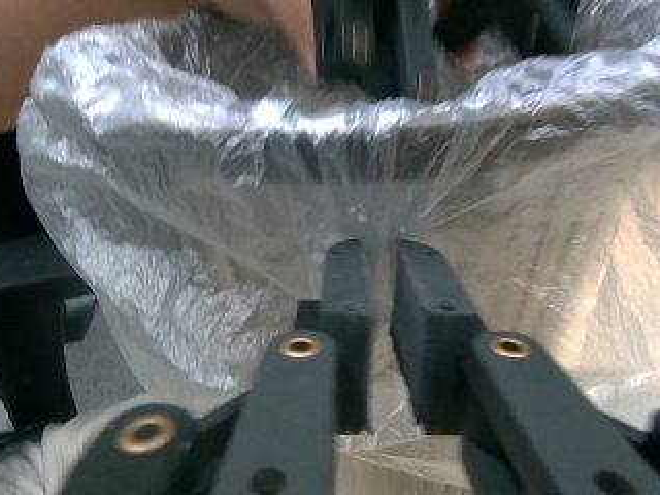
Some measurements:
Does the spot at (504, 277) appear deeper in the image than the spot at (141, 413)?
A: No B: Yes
B: Yes
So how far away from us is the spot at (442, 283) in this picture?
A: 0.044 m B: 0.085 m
B: 0.085 m
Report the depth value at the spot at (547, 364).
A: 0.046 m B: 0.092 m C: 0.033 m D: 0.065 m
D: 0.065 m
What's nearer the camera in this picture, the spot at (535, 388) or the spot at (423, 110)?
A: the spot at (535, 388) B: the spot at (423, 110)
A: the spot at (535, 388)
